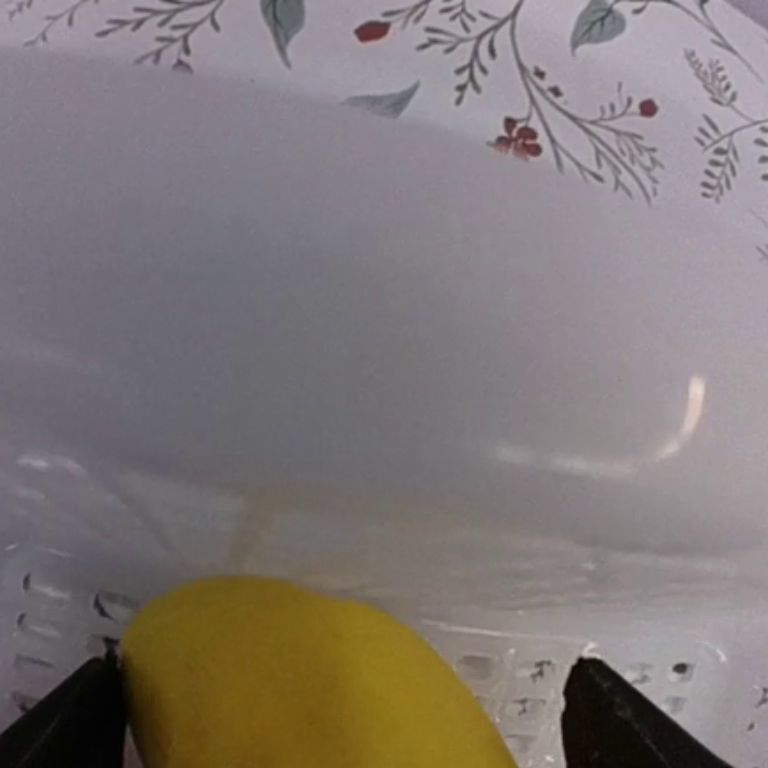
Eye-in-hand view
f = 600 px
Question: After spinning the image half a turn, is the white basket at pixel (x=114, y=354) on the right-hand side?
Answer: yes

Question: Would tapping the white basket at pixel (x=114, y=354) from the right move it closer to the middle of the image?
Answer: no

